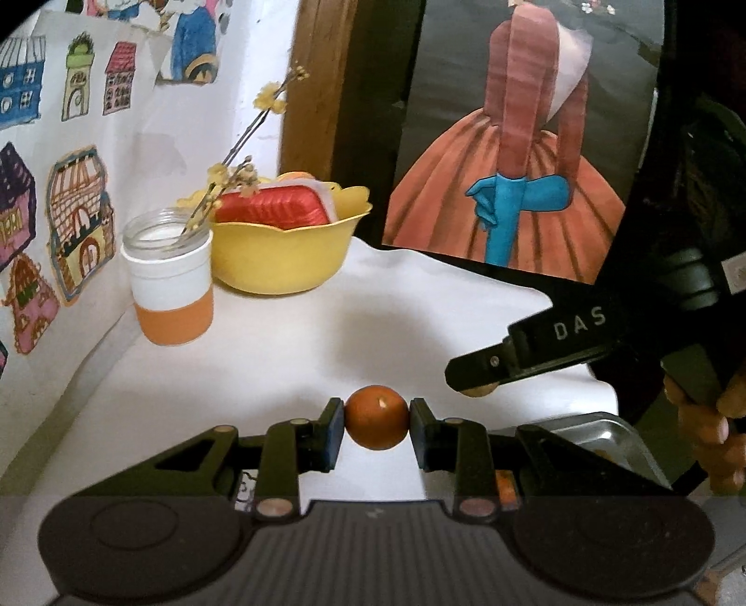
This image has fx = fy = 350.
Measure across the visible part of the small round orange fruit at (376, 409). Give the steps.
Physical span ≈ 3.1 cm
Edge pixels: (375, 385), (379, 450)
Span in the image = √((379 - 375)² + (450 - 385)²) = 65 px
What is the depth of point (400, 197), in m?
0.696
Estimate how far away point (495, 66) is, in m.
0.520
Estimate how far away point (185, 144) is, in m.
0.300
